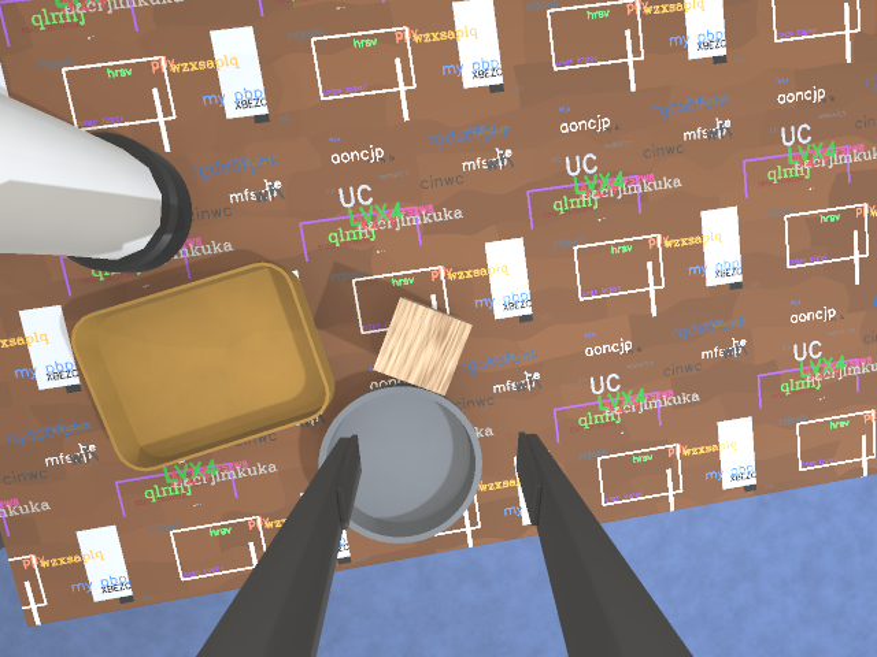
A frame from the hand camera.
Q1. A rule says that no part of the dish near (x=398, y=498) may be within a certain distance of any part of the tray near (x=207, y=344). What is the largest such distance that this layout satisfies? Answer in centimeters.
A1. Around 1.0 centimeters

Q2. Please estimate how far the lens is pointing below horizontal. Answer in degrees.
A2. Around 84 degrees

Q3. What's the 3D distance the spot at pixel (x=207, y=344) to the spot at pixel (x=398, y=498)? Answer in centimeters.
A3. Around 18.3 centimeters

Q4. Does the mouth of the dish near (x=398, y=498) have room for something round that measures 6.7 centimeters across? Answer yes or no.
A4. Yes

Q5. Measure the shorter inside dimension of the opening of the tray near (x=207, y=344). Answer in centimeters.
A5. Around 11.0 centimeters

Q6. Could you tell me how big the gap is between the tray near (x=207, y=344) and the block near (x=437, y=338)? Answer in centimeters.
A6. Around 3.8 centimeters

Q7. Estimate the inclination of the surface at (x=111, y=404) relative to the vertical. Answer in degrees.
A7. Around 0 degrees

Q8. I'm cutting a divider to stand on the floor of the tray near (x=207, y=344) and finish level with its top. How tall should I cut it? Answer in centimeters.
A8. Around 1.8 centimeters

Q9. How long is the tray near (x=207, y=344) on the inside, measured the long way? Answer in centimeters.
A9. Around 14.7 centimeters

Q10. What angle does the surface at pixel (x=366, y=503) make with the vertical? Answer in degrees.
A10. Around 89 degrees

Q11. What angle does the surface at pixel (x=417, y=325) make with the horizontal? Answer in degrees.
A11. Around 0 degrees

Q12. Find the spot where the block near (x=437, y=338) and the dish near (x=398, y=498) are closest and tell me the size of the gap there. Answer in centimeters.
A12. Around 0.7 centimeters

